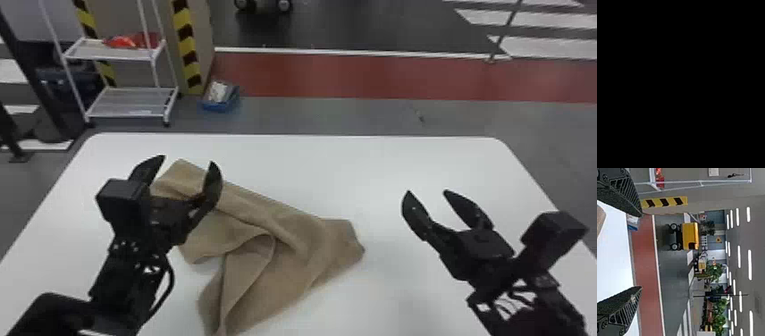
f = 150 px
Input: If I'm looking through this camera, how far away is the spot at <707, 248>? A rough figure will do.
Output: approx. 11.5 meters
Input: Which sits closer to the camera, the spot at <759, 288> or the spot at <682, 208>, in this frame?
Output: the spot at <682, 208>
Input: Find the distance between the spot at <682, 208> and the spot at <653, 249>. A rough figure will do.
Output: approx. 1.1 meters
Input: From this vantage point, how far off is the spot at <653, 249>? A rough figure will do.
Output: approx. 3.0 meters
